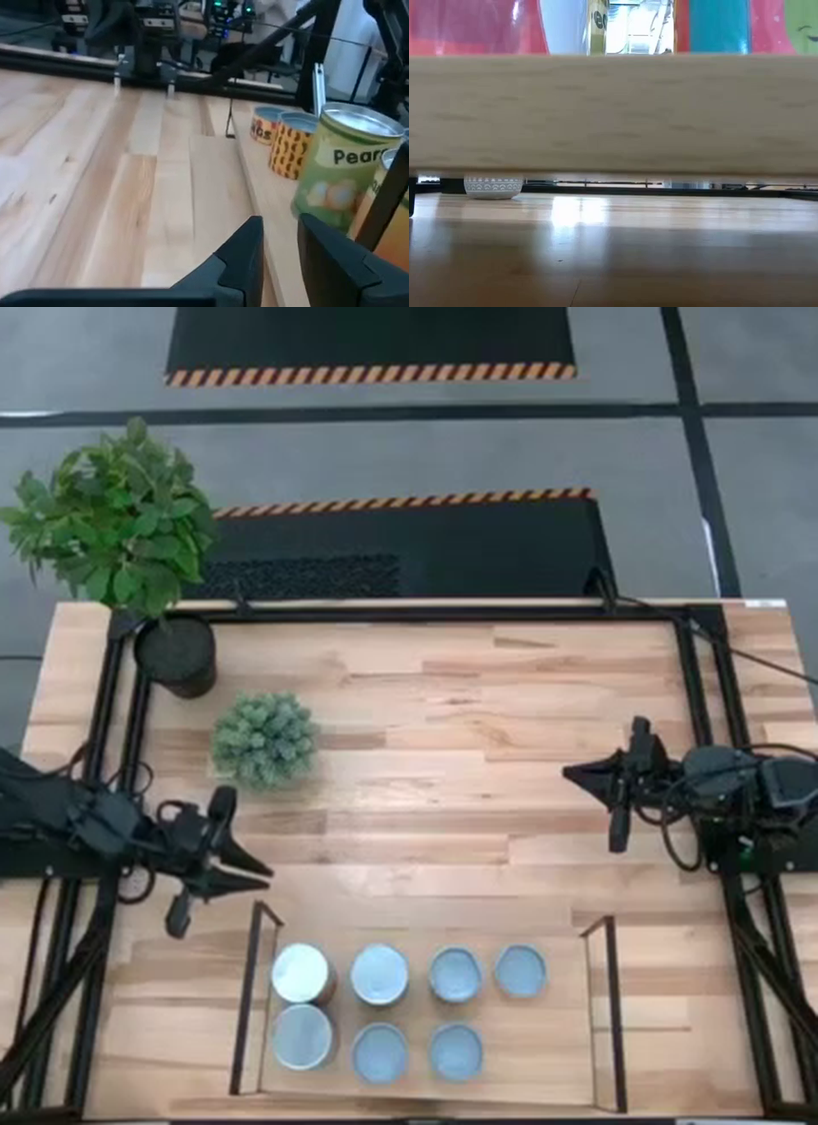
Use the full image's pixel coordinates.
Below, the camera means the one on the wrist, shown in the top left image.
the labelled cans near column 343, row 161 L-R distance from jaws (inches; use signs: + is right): 2.4
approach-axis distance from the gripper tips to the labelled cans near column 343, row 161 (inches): 5.3
